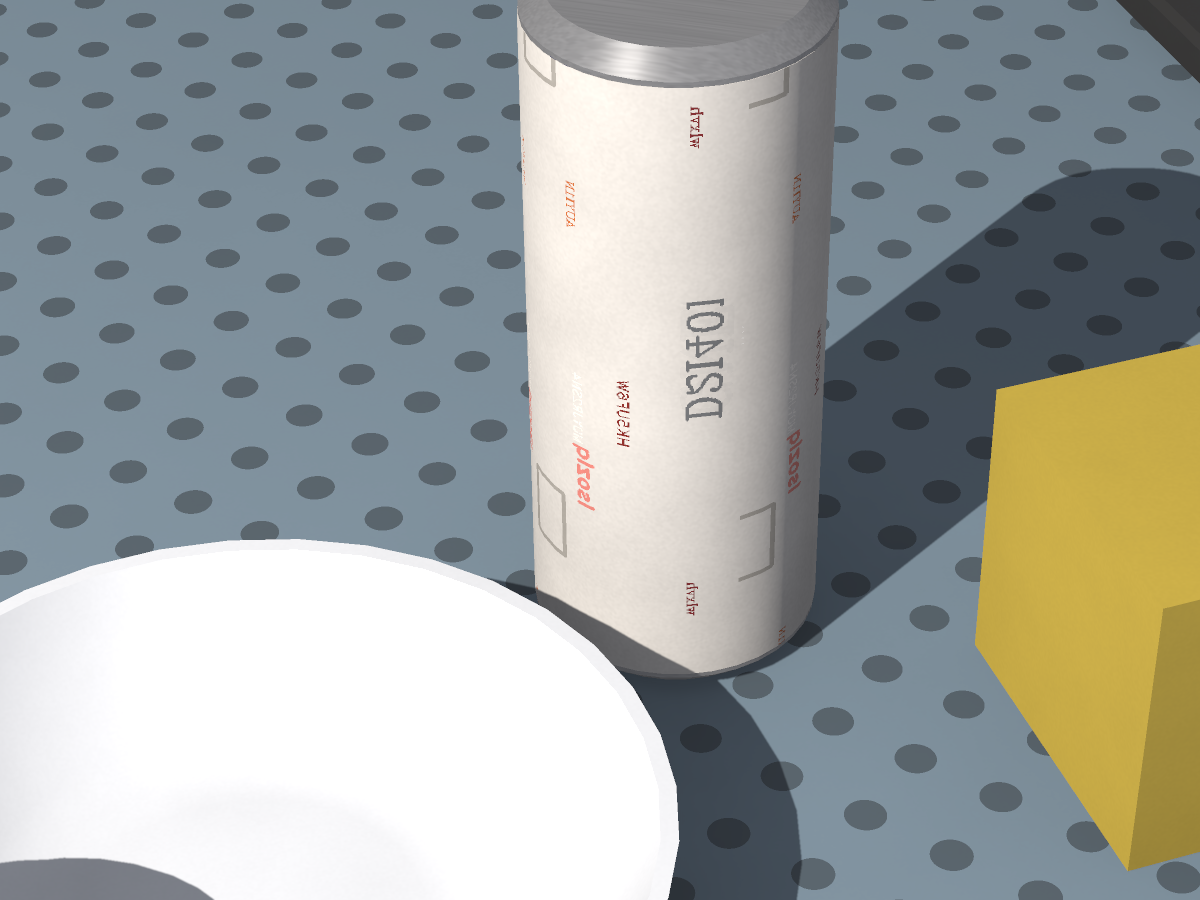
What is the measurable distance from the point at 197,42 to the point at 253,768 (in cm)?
26.6

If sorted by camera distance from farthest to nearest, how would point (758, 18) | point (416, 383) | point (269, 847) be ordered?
point (416, 383) > point (269, 847) > point (758, 18)

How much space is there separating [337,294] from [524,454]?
0.071 meters

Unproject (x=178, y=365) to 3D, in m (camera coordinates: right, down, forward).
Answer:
(-0.089, -0.018, 0.639)

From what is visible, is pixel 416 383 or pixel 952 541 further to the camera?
pixel 416 383

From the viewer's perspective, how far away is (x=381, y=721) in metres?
0.537

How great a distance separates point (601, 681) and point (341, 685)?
2.08 inches

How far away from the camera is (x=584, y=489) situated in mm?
533

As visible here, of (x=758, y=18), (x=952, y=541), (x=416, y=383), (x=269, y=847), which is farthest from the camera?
(x=416, y=383)

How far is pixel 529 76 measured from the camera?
494 millimetres

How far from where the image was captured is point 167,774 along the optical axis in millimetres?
533

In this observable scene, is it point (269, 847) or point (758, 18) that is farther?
point (269, 847)

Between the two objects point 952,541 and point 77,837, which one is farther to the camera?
point 952,541

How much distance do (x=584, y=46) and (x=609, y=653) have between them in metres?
0.125

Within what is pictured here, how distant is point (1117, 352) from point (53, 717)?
24.2 centimetres

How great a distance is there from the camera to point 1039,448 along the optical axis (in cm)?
51.6

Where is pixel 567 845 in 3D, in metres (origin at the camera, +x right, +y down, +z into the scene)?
(-0.005, 0.066, 0.507)

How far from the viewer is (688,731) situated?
547mm

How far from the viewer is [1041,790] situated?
0.534 meters

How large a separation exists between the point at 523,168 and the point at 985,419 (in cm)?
14.9

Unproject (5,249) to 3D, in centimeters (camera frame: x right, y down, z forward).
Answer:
(-13.3, -4.5, 67.4)

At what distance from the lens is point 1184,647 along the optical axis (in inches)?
19.26

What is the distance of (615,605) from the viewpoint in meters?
0.545
